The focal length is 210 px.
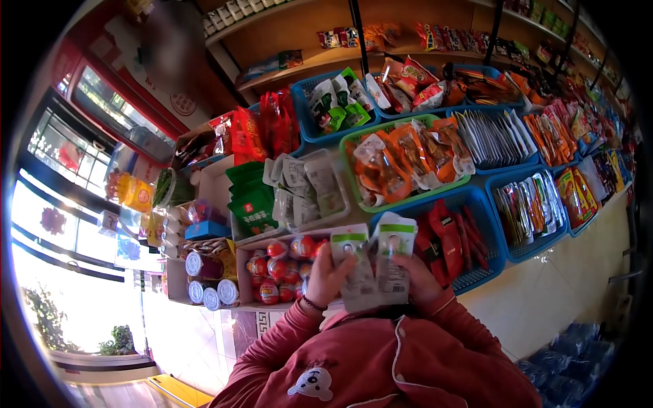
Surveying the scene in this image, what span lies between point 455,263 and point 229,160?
76.6 centimetres

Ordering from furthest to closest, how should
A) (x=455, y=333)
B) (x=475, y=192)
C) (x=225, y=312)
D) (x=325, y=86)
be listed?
(x=225, y=312), (x=325, y=86), (x=475, y=192), (x=455, y=333)

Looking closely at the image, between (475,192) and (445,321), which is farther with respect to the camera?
(475,192)

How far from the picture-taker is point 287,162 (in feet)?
1.688

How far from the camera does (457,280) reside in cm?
45.3

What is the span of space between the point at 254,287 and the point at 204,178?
455mm

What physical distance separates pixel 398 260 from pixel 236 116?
719 mm

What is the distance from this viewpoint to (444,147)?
508mm

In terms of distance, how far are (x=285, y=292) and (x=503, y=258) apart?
1.899 ft

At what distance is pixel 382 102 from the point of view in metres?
0.564

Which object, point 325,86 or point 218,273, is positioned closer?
point 218,273

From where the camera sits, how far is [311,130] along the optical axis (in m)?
0.673

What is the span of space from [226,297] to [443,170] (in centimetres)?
67.4

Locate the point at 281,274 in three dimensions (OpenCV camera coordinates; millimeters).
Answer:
(-129, 179, 520)

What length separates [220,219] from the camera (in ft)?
2.185

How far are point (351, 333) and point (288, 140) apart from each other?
57.4cm

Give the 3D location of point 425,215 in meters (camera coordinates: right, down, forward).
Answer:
(0.220, 0.023, 0.454)

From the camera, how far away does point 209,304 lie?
48.6 centimetres

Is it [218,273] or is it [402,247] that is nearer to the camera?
[402,247]

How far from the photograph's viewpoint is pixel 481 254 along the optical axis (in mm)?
438

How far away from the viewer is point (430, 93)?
1.690 feet

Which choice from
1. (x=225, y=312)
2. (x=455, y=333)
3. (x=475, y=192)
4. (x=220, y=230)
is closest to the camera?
(x=455, y=333)

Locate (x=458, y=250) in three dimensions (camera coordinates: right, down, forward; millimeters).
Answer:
(318, 113, 447)
